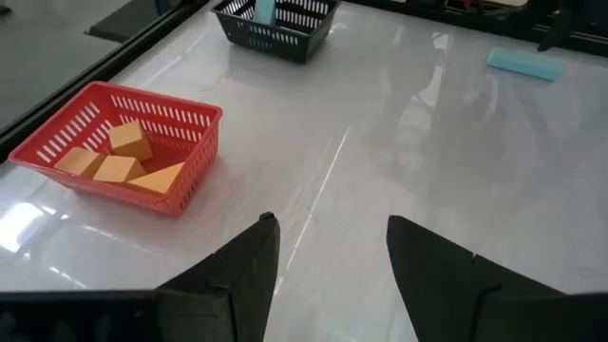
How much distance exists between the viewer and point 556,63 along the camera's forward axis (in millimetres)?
426

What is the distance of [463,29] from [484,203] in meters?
0.336

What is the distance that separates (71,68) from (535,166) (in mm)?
2306

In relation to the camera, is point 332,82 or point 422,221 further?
point 332,82

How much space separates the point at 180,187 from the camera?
26.7 cm

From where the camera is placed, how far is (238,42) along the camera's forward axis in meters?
0.447

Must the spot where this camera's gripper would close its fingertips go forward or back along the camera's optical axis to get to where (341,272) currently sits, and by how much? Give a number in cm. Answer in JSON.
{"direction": "forward", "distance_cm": 15.5}

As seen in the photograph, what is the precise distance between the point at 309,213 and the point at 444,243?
0.220m

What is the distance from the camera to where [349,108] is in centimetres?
38.5

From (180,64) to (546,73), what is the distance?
51.1 cm

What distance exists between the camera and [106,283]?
0.255 metres

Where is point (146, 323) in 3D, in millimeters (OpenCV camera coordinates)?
(-19, 17, 35)

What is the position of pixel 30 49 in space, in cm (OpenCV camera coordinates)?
(-173.9, -78.1, 192.1)

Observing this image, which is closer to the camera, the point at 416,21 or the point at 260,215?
the point at 260,215

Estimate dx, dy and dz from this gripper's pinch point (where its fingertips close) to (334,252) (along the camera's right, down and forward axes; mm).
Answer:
(15, 51, 165)

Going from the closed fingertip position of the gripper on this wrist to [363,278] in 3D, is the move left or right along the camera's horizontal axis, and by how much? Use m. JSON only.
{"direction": "right", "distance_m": 0.038}

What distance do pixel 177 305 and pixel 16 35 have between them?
9.424ft

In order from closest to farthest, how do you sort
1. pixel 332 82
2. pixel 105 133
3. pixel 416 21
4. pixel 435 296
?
pixel 435 296 < pixel 105 133 < pixel 332 82 < pixel 416 21

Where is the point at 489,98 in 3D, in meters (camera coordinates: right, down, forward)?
(0.241, -0.099, 0.401)

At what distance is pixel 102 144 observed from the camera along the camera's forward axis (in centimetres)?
32.8

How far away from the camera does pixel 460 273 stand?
2.57 inches

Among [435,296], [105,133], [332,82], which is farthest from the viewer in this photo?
[332,82]

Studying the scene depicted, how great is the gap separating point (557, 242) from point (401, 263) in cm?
28.3

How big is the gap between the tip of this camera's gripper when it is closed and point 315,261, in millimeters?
171

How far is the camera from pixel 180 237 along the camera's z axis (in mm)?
280

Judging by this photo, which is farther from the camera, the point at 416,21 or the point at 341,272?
the point at 416,21

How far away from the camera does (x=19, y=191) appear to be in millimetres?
305
